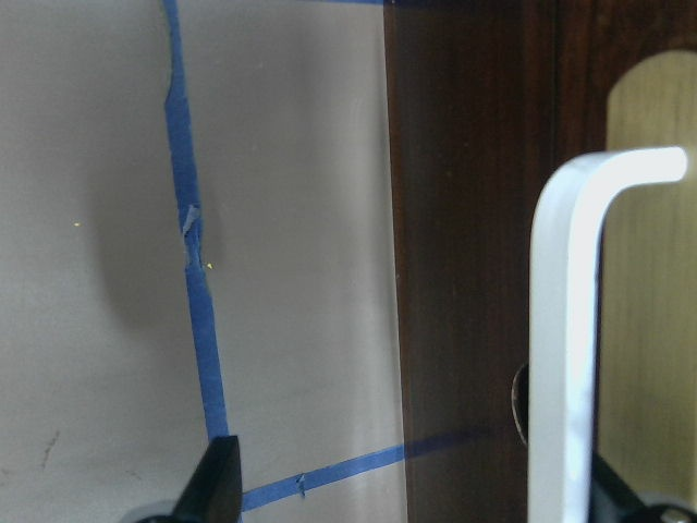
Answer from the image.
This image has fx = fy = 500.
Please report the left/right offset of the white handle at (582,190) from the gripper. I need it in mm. Right by 43 mm
